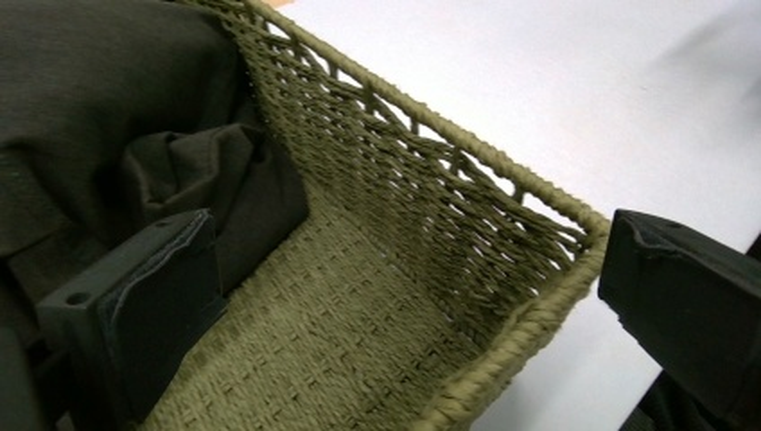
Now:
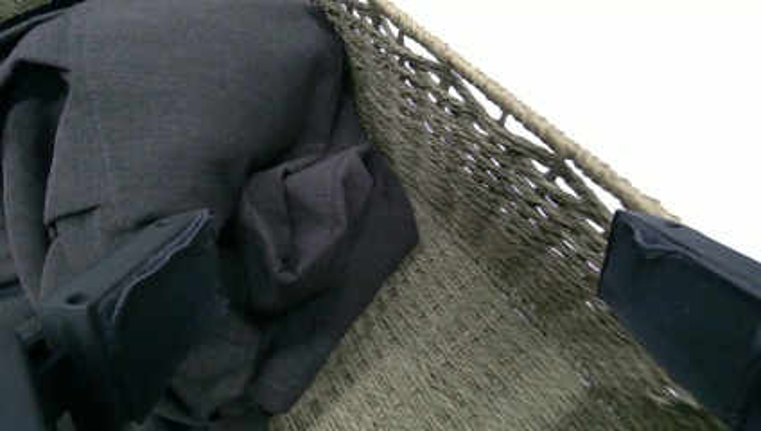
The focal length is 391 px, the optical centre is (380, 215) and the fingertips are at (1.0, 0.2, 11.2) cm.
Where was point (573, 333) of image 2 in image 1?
[441, 278]
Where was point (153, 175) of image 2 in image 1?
[29, 109]
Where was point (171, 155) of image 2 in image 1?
[48, 96]
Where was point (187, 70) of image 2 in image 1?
[73, 38]
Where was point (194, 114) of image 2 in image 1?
[75, 69]
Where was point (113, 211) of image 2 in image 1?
out of view
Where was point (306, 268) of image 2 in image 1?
[174, 201]
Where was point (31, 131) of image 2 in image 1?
out of view
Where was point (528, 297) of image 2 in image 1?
[402, 252]
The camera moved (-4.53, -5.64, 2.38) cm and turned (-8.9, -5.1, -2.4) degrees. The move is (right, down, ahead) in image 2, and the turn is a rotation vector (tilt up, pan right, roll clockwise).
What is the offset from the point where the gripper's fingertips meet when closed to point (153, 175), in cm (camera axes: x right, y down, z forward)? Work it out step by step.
Same point in image 1: (29, 109)
Lens distortion: small
With the camera's turn undone = (29, 109) rotated by (8.9, 5.1, 2.4) degrees = (76, 37)
Shift in y = 37 - 175 = -138 px
Pixels from centre = 37 - 215 = -178 px
Depth = (focal length * move down - pixels from centre * move ahead) / shift = (391 * (-5.64) - (-178) * 2.38) / (-138) = (-2205.24 - (-423.64)) / (-138) = -1781.6 / (-138) = 12.9 cm
Right of the camera = (x - centre x) * depth / focal length = (153 - 380) * 12.9 / 391 = -7.5 cm
Down from the camera = (y - centre y) * depth / focal length = (175 - 215) * 12.9 / 391 = -1.3 cm
Offset = (right, down, depth) - fingertips = (-7.5, -1.3, 12.9) - (1.0, 0.2, 11.2) = (-8.5, -1.5, 1.7) cm
If I closed now, would that point be between the fingertips? no
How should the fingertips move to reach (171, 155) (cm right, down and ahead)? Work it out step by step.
Same point in image 1: (48, 96)
Lens distortion: small
With the camera's turn undone = (48, 96) rotated by (8.9, 5.1, 2.4) degrees = (92, 23)
Shift in y = 23 - 155 = -132 px
Pixels from centre = 23 - 215 = -192 px
Depth = (focal length * move down - pixels from centre * move ahead) / shift = (391 * (-5.64) - (-192) * 2.38) / (-132) = (-2205.24 - (-456.96)) / (-132) = -1748.28 / (-132) = 13.2 cm
Right of the camera = (x - centre x) * depth / focal length = (171 - 380) * 13.2 / 391 = -7.1 cm
Down from the camera = (y - centre y) * depth / focal length = (155 - 215) * 13.2 / 391 = -2.0 cm
Offset = (right, down, depth) - fingertips = (-7.1, -2.0, 13.2) - (1.0, 0.2, 11.2) = (-8.1, -2.2, 2.0) cm
If I closed now, would that point be between the fingertips? no
